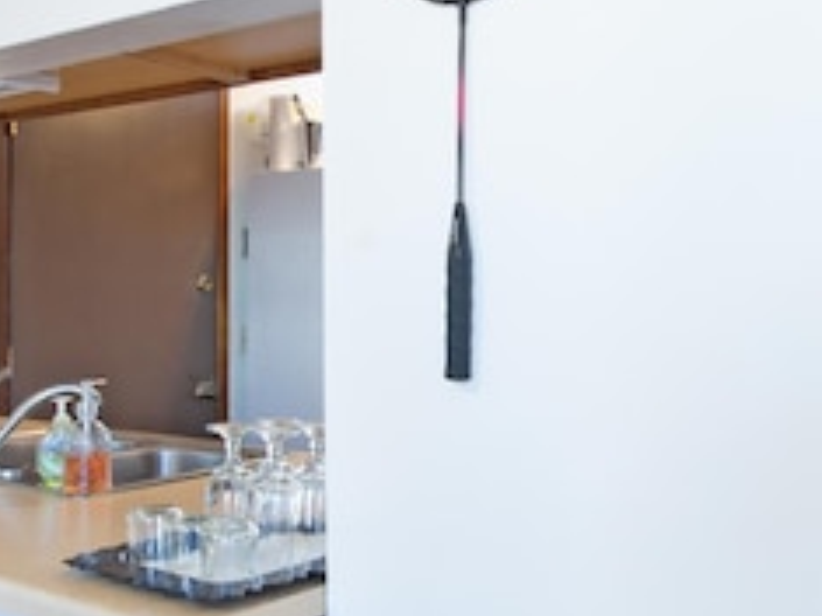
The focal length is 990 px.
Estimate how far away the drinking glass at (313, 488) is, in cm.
136.9
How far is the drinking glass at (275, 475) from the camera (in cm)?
137.8
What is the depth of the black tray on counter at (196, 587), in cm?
118.2
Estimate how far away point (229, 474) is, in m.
1.425
